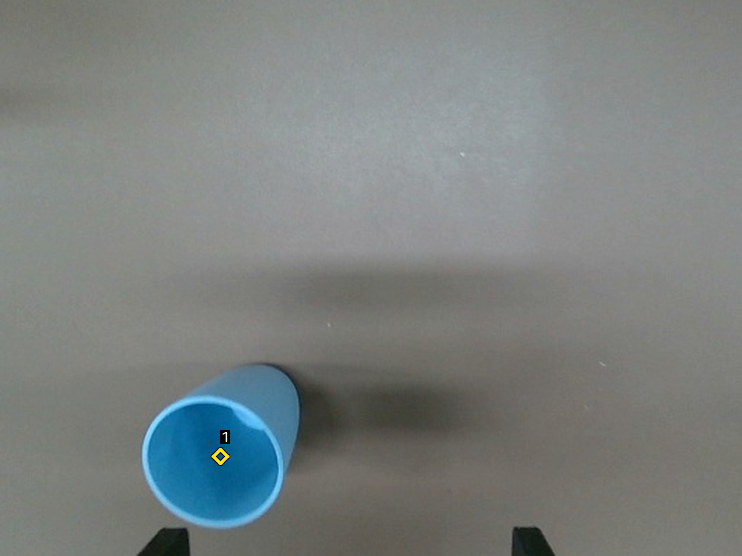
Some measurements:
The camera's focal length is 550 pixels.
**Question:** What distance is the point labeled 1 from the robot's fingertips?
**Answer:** 23.0 centimetres

